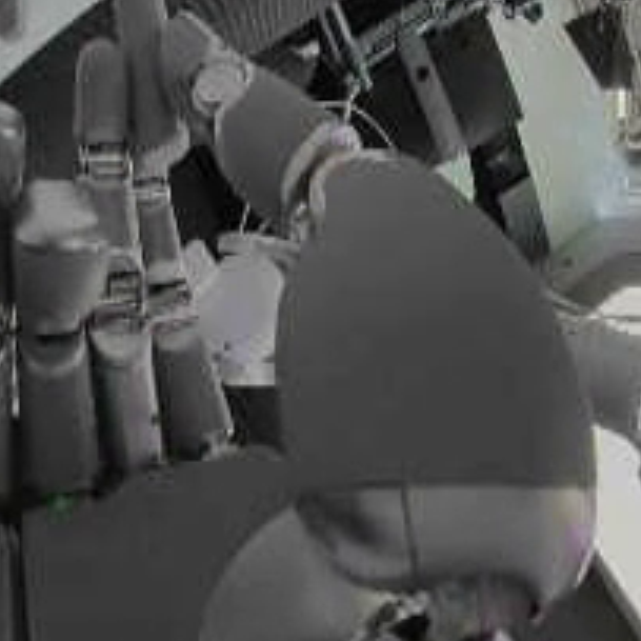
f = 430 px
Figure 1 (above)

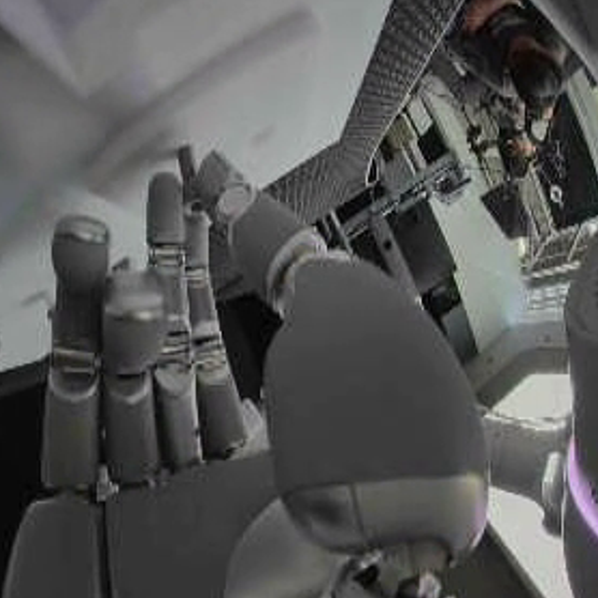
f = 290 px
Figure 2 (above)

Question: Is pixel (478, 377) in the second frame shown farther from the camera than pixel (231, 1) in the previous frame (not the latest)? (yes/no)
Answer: Yes.

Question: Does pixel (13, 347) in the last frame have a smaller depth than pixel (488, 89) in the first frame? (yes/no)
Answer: Yes.

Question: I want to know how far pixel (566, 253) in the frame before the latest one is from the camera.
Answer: About 10.8 feet.

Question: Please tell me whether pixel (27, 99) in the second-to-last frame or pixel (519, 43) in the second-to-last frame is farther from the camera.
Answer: Pixel (519, 43) in the second-to-last frame.

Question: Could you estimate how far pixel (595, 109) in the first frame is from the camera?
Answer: About 9.6 feet.

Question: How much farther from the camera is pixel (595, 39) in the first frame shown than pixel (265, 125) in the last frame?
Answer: 7.9 feet.

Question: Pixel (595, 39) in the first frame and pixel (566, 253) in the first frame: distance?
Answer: About 4.5 feet.

